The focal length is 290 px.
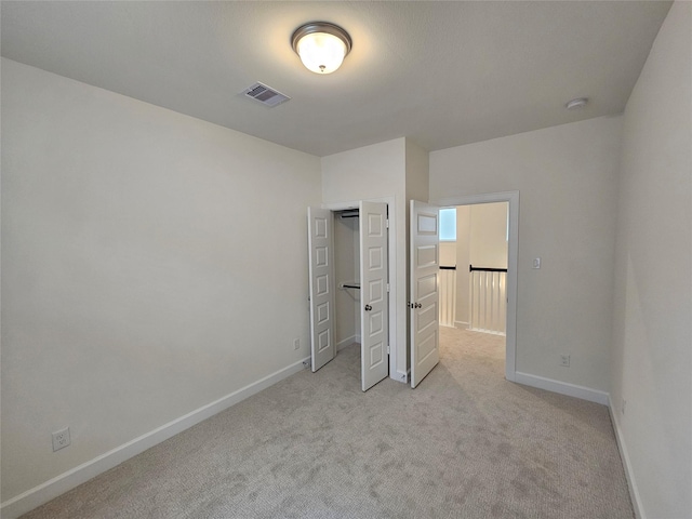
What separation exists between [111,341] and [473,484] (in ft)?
8.62

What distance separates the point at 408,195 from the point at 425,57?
4.96 feet

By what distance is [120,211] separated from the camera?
6.77 feet

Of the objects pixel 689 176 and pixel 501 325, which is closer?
pixel 689 176

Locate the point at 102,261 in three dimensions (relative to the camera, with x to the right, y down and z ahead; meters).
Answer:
(-1.69, 0.01, 1.99)

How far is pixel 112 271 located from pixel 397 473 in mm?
2419

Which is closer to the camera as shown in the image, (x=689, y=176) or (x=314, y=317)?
(x=689, y=176)

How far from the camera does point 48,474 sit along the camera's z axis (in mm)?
1790

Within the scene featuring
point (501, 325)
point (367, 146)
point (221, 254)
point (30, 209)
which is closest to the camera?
point (30, 209)

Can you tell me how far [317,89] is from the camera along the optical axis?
78.9 inches

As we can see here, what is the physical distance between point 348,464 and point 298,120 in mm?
2755

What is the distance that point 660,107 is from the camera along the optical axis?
1.46m

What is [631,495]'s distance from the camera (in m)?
1.68

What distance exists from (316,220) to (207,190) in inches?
49.6

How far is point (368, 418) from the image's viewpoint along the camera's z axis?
2.53 m

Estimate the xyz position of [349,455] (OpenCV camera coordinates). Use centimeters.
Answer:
(3, 143, 209)

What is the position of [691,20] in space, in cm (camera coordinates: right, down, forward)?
(130, -90, 108)

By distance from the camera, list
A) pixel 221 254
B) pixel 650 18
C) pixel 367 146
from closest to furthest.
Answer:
pixel 650 18, pixel 221 254, pixel 367 146

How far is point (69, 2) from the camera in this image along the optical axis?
4.17ft

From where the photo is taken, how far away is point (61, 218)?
1.82m

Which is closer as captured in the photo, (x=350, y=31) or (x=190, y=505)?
(x=350, y=31)

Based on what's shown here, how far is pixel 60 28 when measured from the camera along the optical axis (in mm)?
1418

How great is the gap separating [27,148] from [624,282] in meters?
4.06
